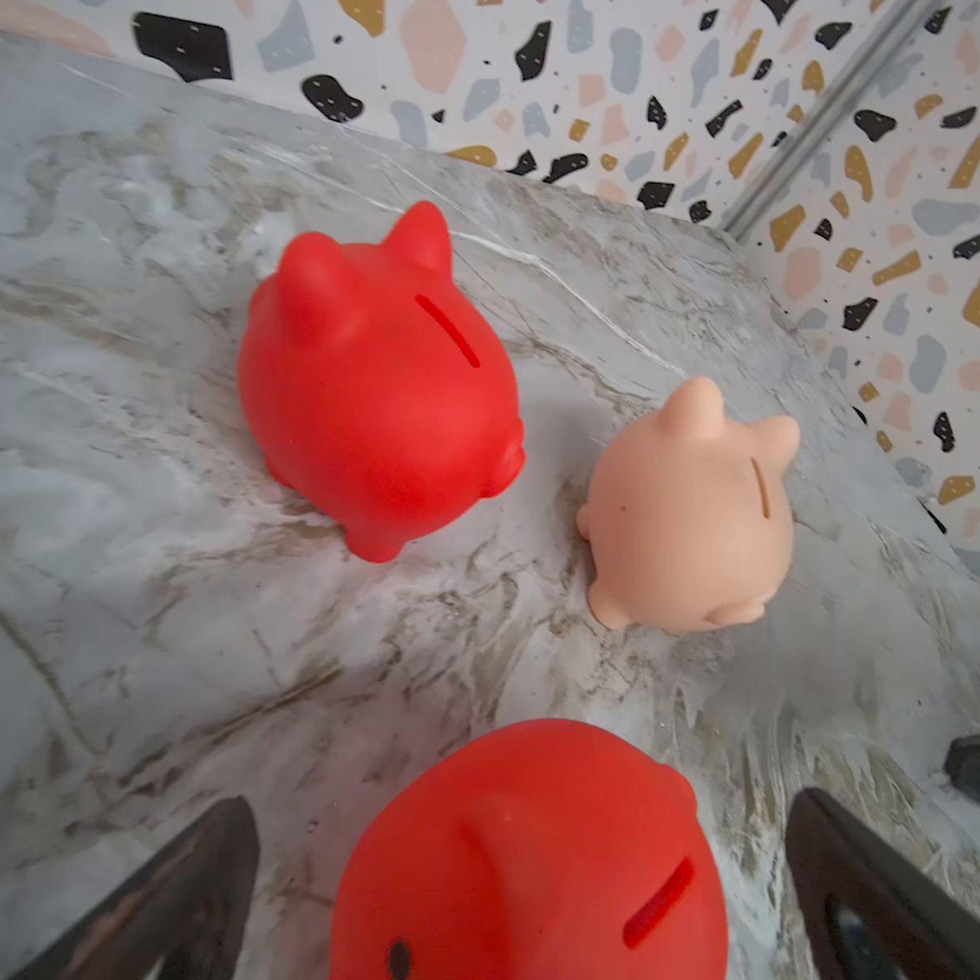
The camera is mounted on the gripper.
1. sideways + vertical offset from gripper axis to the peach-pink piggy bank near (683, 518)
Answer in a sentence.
Go 7.4 centimeters right and 3.1 centimeters down.
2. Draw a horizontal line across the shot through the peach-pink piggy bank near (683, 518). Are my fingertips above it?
No.
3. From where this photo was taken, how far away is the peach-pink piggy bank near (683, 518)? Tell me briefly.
Maybe 25.5 centimeters.
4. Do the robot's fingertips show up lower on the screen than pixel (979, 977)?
No.
